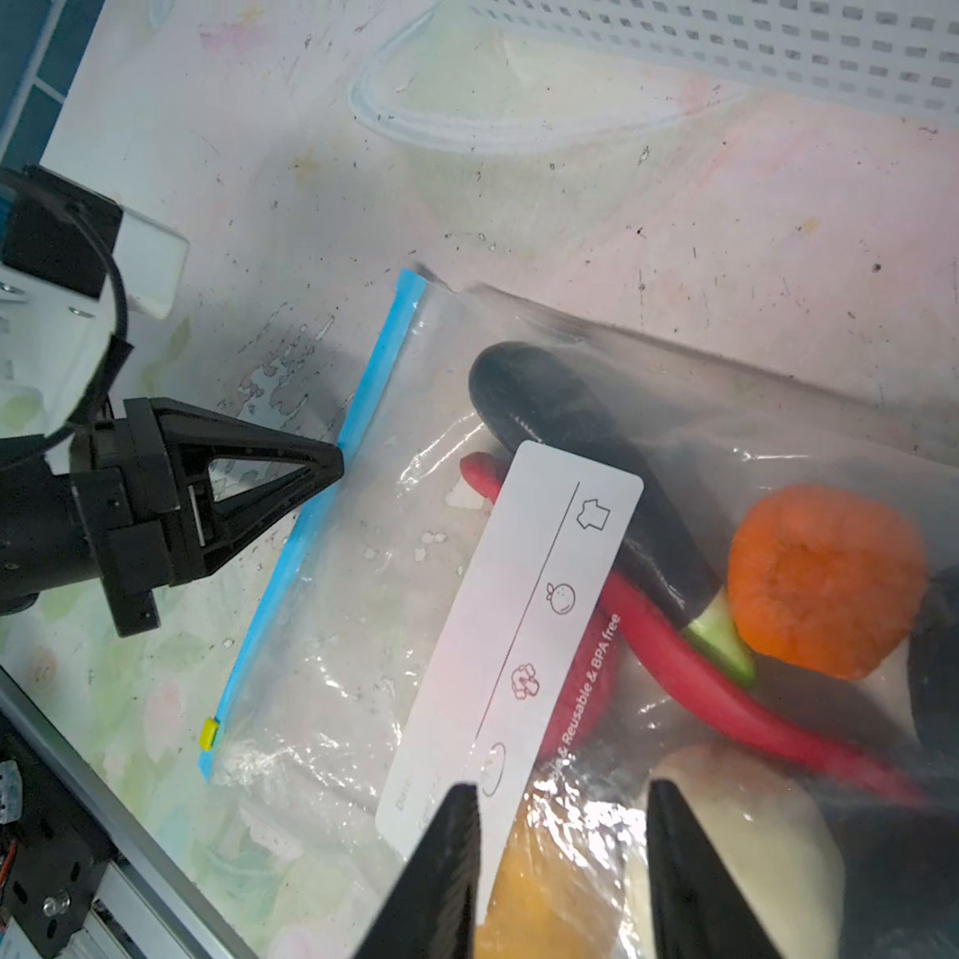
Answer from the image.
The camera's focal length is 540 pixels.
### camera to the white perforated basket at [853, 50] distance pls
roughly 20.0 cm

### the white label at [522, 632] less than 6 cm from the end effector fingertips
no

### Where does the white perforated basket at [853, 50] lie vertically with respect to the gripper's line of approach, according to the wrist camera?
13.7 cm up

### Distance from the jaw tips to the blue zipper at [309, 529] along the approach axis?
roughly 19.3 cm

